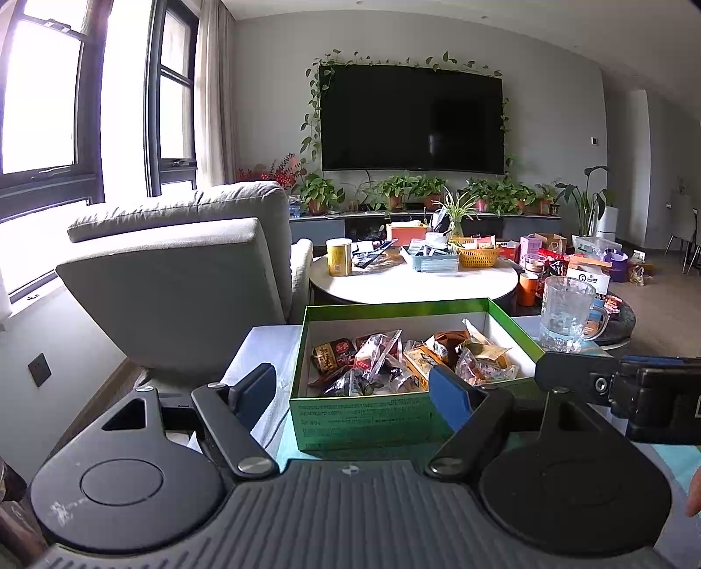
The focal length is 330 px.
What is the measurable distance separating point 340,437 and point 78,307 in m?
1.19

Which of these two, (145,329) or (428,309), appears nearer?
(428,309)

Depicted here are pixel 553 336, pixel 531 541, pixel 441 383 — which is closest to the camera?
pixel 531 541

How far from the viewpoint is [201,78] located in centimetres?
183.6

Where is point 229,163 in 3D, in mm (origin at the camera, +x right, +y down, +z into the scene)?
(-926, -1000, 2268)

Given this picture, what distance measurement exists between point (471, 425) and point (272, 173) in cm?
265.0

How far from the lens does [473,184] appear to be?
2.54 metres

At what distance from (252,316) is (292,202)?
1.99 metres

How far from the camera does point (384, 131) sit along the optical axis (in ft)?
7.91

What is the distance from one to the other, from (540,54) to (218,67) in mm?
2900

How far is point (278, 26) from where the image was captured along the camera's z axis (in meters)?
2.04

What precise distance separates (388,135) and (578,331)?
241.6 cm

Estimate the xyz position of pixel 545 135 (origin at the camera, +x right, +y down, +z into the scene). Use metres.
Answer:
(1.847, -1.488, 2.436)

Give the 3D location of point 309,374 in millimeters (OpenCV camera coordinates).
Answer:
(-52, 105, 413)

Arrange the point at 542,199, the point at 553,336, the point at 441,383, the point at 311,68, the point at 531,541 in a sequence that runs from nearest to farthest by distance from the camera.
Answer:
the point at 531,541, the point at 441,383, the point at 553,336, the point at 311,68, the point at 542,199

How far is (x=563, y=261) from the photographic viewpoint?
1.02m

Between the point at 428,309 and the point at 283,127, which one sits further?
the point at 283,127

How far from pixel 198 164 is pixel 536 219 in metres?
2.81

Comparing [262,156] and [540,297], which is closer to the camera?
[540,297]

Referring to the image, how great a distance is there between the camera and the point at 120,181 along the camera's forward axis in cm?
133.9

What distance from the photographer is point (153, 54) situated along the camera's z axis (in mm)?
1315

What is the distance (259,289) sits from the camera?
669 mm

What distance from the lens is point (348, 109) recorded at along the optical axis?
2.33 m
